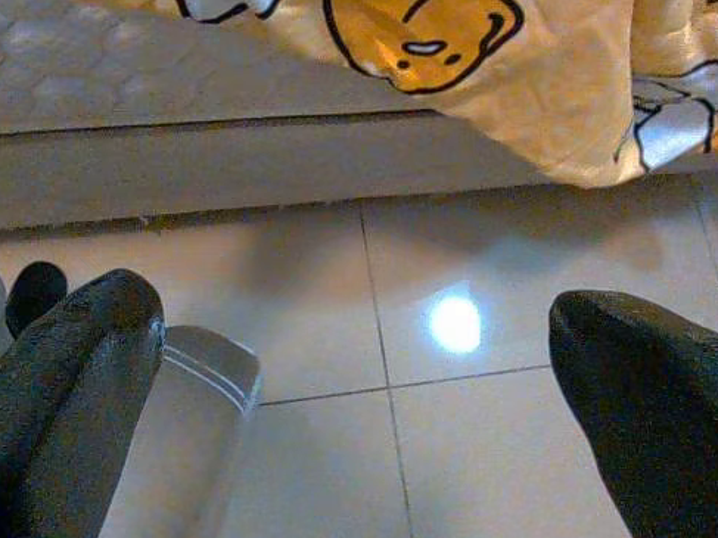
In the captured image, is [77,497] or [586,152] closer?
[77,497]

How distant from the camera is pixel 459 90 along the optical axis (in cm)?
46.2

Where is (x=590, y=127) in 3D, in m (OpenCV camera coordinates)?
(0.183, -0.112, 0.484)

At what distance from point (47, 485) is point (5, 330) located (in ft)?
2.002

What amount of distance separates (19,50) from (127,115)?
109mm

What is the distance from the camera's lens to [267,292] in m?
0.781

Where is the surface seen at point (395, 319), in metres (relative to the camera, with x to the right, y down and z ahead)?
(0.047, 0.068, 0.806)

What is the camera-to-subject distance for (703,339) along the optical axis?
0.077 m

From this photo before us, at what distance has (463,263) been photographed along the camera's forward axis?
0.843m

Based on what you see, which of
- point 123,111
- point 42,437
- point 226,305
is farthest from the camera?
point 226,305

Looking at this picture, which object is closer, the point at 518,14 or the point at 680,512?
the point at 680,512

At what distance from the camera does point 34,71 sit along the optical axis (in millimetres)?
420

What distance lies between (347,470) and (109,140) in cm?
47.9

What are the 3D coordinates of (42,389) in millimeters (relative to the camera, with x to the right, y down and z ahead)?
(-35, 13, 63)

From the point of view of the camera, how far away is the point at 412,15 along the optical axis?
40.5 cm

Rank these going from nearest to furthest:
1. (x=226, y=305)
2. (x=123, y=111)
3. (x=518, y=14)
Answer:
1. (x=518, y=14)
2. (x=123, y=111)
3. (x=226, y=305)

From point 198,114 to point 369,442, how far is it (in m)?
0.461

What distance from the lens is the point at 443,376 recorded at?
2.623 ft

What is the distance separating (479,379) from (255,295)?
317 millimetres

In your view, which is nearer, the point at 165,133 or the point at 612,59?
the point at 612,59

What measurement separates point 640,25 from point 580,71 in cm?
5.0

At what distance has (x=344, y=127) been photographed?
0.573m

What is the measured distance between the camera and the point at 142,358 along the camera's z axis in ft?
0.299
